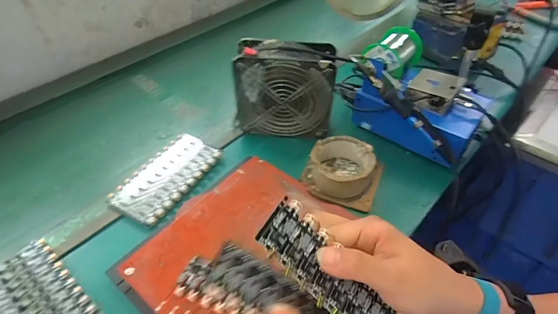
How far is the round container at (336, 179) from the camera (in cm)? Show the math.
Opposite edges: (309, 158), (379, 182)
True span ≈ 11.0 cm
Span in pixels = √((379 − 309)² + (182 − 158)²) = 74 px
Focal length ≈ 340 px
Distance from the camera = focal length × true span ÷ span in pixels = 340 × 11.0 ÷ 74 = 50.5 cm
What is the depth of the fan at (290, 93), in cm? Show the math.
Opposite edges: (233, 82), (334, 82)
True span ≈ 16.0 cm
Span in pixels = 334 − 233 = 101 px
Distance from the camera = focal length × true span ÷ span in pixels = 340 × 16.0 ÷ 101 = 53.9 cm
